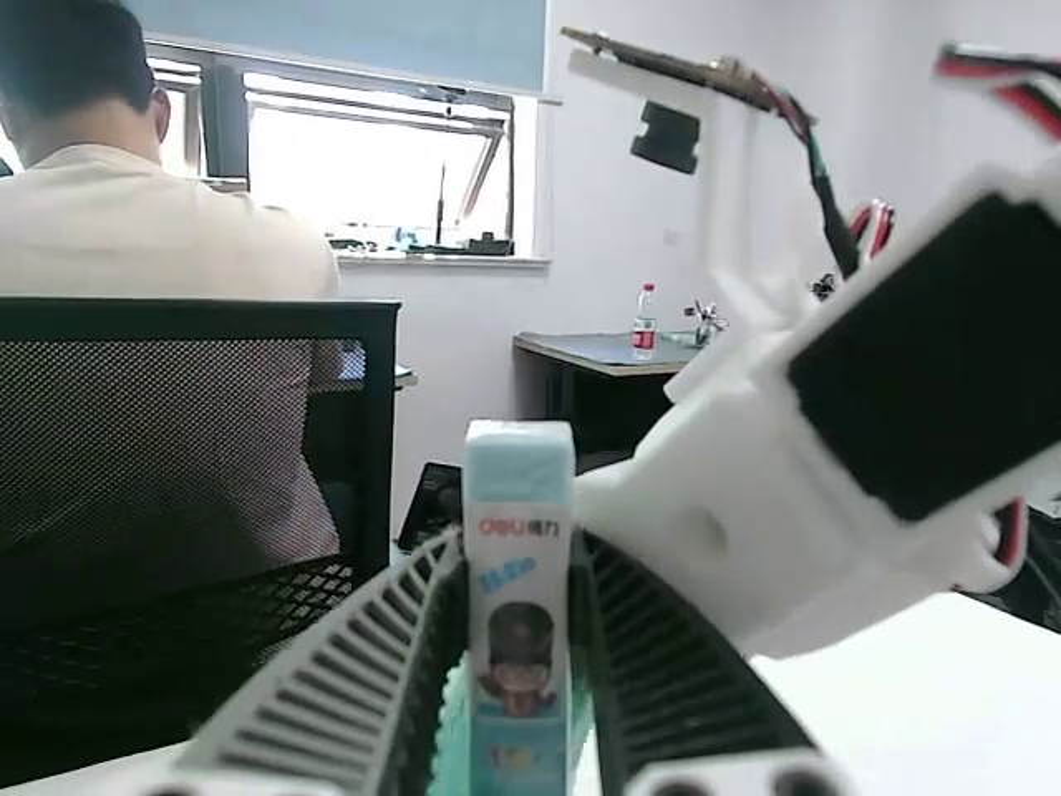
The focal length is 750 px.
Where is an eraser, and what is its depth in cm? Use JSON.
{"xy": [518, 463], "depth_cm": 12.4}
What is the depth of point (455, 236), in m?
2.561
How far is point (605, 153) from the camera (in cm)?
268.2
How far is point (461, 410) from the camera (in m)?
2.571
